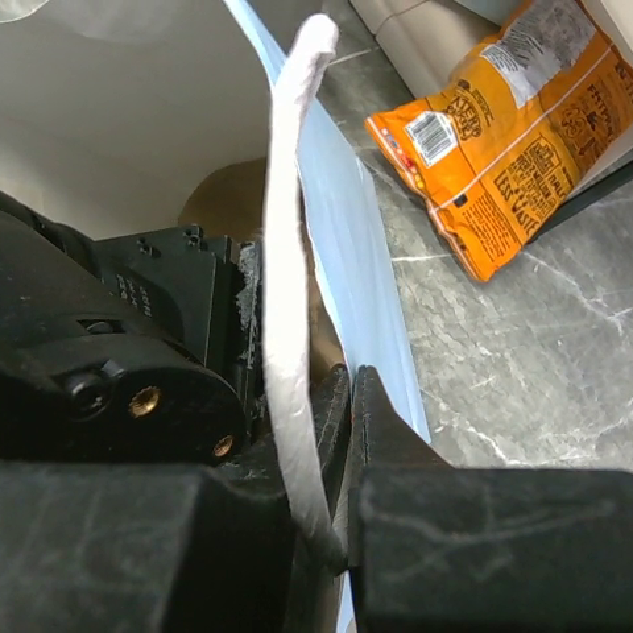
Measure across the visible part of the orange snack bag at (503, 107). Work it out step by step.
True span: about 15.3 cm
Edges: (466, 58), (568, 194)
Span in pixels = sqrt((568 - 466)^2 + (194 - 58)^2) = 170 px
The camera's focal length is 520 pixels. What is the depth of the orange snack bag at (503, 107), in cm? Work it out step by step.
Distance from the camera = focal length * true span / span in pixels = 520 * 15.3 / 170 = 46.8 cm
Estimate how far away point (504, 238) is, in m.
0.451
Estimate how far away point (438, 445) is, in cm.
46.1
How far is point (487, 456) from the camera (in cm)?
47.4
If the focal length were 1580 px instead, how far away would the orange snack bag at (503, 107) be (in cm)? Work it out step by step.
Distance from the camera = focal length * true span / span in pixels = 1580 * 15.3 / 170 = 142.2 cm
